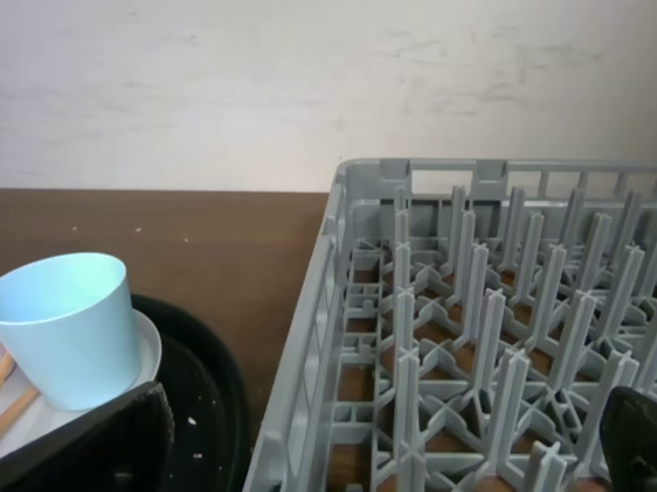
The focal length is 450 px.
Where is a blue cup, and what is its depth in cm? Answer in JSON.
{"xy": [80, 369], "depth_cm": 27.0}
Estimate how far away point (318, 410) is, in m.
0.232
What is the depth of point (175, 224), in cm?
54.8
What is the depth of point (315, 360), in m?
0.233
